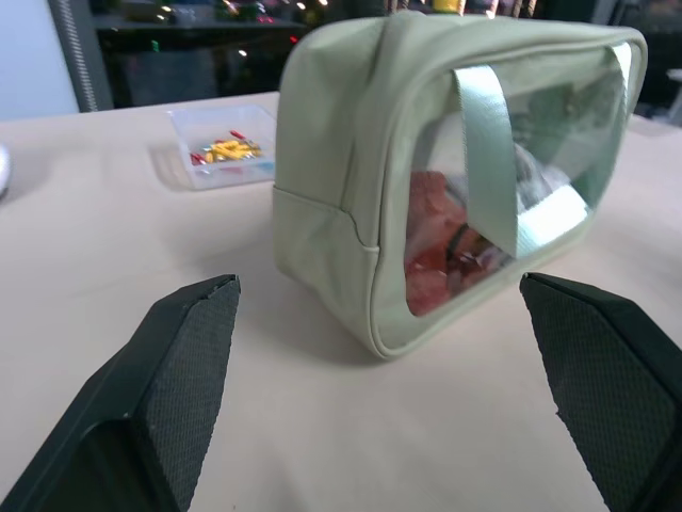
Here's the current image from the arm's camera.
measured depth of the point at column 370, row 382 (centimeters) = 20.9
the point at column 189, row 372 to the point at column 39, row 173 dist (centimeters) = 42.7
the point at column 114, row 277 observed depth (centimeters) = 27.4
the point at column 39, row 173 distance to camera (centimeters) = 39.4
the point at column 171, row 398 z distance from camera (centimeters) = 6.4
